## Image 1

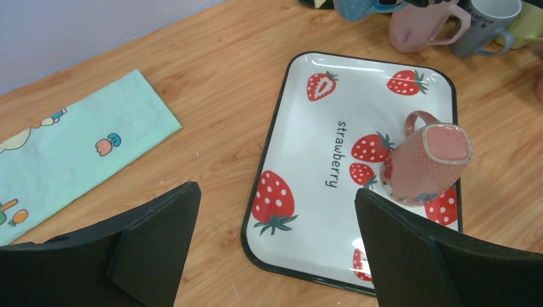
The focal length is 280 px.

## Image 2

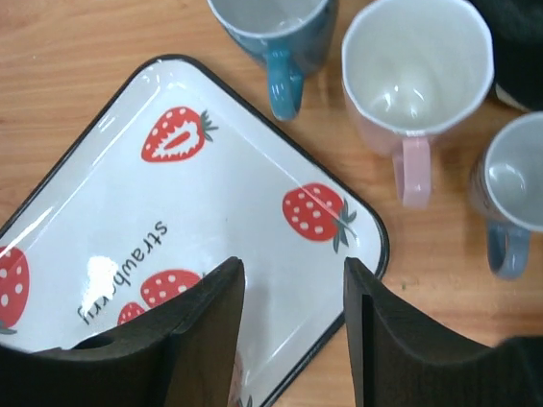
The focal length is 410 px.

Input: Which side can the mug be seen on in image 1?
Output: right
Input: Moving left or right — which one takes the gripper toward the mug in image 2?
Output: right
